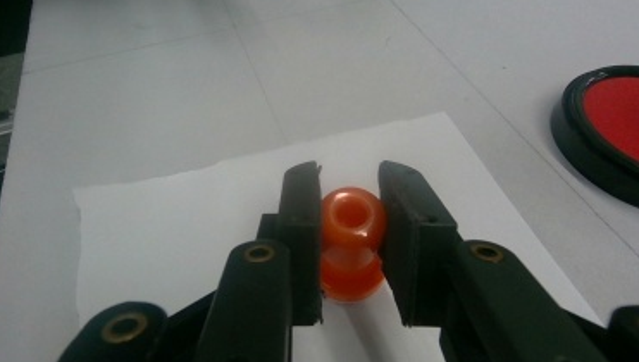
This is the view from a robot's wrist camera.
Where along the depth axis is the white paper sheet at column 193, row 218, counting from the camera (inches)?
about 5.2 in
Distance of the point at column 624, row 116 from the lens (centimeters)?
about 14.4 cm
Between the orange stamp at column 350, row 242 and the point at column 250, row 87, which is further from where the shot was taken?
the point at column 250, row 87
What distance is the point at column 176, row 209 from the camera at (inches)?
about 5.3 in
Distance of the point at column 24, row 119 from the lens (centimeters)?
about 16.1 cm
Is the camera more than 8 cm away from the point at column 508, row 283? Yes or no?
no
